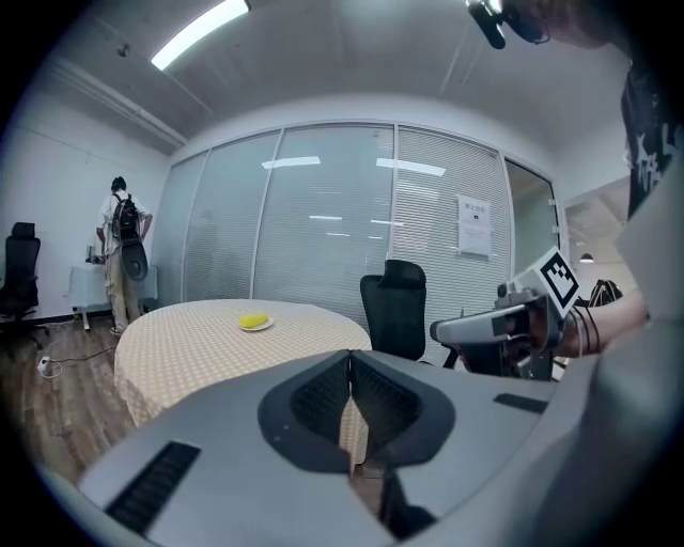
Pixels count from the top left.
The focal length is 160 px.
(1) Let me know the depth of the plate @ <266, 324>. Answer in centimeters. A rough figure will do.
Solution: 63
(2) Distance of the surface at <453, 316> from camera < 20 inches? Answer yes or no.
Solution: No.
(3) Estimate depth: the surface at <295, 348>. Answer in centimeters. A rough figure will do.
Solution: 47
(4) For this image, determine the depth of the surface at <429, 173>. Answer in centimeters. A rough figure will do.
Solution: 110
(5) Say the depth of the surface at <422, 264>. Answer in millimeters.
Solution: 1112
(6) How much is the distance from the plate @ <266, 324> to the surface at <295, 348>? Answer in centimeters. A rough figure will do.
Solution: 24
